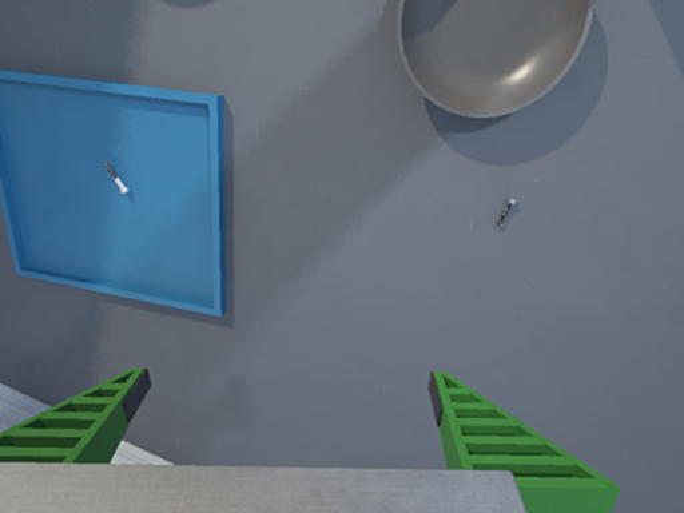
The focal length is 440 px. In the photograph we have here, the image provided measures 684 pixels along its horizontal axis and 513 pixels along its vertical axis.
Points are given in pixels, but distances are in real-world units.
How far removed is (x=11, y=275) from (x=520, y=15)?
1.846 ft

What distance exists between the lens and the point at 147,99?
1.232 feet

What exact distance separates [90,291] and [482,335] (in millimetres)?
411

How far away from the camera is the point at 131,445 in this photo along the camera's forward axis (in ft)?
1.812

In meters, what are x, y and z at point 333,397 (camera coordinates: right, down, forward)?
(-0.009, 0.148, 0.456)

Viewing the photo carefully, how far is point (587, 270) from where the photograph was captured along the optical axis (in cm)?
35.2

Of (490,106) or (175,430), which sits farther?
(175,430)

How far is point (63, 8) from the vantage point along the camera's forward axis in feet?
1.198

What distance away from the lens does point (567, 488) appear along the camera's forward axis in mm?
103

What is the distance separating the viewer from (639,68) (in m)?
0.295

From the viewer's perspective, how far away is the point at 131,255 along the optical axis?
1.446 feet

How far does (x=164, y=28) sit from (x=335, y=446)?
0.437 meters

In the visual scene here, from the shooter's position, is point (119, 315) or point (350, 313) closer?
point (350, 313)

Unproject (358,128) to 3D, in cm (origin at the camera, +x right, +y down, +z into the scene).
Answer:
(1.3, -10.3, 35.0)

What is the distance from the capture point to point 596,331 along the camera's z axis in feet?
1.210

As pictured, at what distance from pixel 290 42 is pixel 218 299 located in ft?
0.790

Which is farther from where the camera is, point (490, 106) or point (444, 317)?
point (444, 317)

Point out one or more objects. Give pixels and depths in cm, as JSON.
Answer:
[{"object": "bowl", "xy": [489, 50], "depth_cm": 30.6}, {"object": "tray", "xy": [86, 205], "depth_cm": 43.0}, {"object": "bolt", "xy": [506, 210], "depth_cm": 34.4}]
